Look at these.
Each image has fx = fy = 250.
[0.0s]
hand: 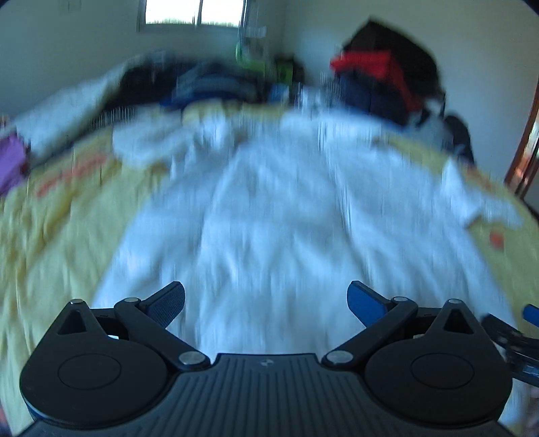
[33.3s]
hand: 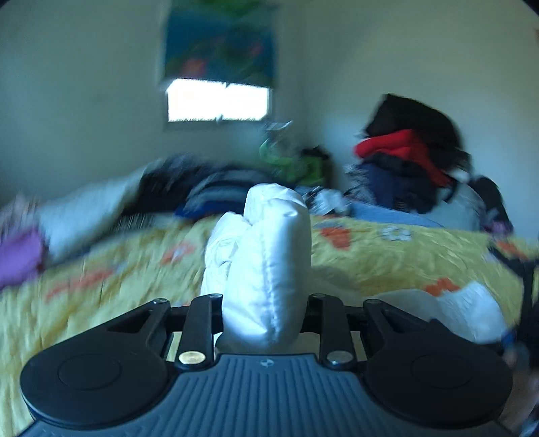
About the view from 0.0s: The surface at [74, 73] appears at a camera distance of 113.5 cm.
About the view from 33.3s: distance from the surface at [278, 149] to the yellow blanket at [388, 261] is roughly 179.1 cm
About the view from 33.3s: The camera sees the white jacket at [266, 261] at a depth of 8.7 cm.
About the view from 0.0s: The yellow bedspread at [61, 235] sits 25.9 cm from the camera.
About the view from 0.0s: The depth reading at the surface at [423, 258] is 27.6 cm.
